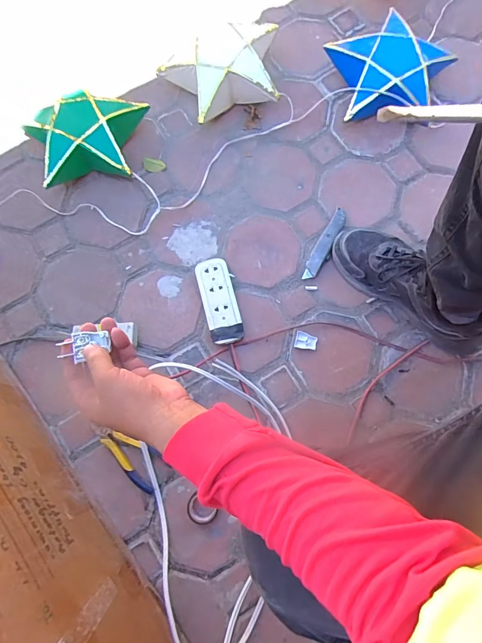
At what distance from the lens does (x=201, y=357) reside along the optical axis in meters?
0.668

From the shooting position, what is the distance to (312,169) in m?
0.756

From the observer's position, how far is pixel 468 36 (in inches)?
32.12

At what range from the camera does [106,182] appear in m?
0.755

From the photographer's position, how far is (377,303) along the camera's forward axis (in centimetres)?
69.5

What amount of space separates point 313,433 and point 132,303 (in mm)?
401

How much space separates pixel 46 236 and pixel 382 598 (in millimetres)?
747

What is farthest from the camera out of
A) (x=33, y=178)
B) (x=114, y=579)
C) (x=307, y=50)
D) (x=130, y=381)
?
(x=307, y=50)

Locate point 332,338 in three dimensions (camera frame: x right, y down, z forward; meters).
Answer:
(0.167, 0.031, 0.685)

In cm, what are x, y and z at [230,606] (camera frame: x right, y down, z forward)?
(-1.6, 45.2, 59.6)

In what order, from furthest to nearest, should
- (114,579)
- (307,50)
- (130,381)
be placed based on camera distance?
(307,50)
(114,579)
(130,381)

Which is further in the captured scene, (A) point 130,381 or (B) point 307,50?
(B) point 307,50

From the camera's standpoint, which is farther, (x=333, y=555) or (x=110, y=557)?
(x=110, y=557)

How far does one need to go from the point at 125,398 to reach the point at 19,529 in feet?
0.799

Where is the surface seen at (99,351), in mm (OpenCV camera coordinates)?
(-135, 28, 358)

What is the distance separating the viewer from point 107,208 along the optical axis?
2.413 ft

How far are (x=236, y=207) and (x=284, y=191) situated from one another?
0.334ft

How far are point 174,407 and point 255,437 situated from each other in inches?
3.03

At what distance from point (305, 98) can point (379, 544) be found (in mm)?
809

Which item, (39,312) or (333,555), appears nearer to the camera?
(333,555)

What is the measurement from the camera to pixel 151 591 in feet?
1.894

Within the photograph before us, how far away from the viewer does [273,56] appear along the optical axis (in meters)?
0.802

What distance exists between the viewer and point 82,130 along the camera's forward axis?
68.8 cm
